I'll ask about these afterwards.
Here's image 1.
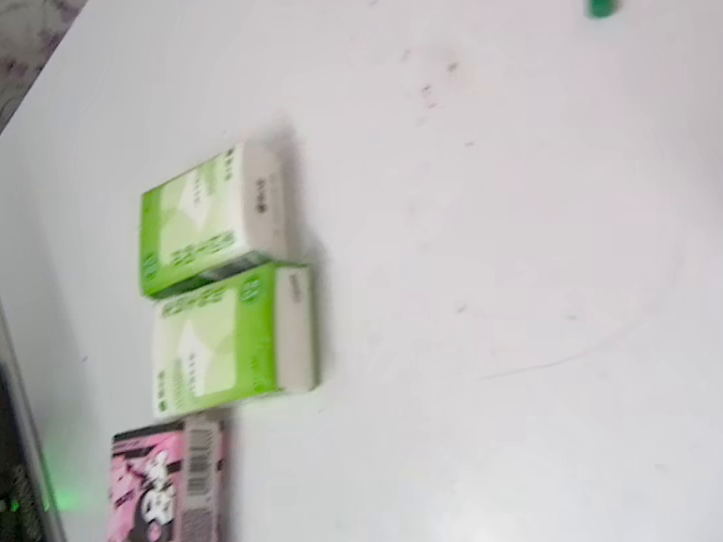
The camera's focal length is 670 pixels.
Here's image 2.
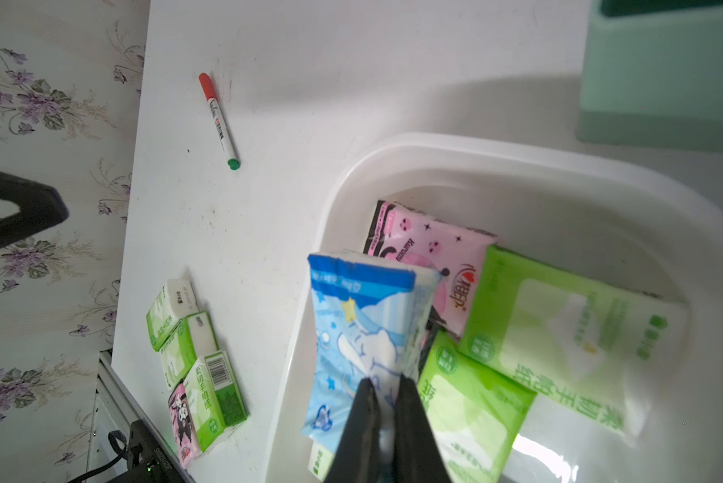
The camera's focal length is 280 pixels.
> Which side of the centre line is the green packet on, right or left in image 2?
Right.
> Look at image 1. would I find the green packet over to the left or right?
Left.
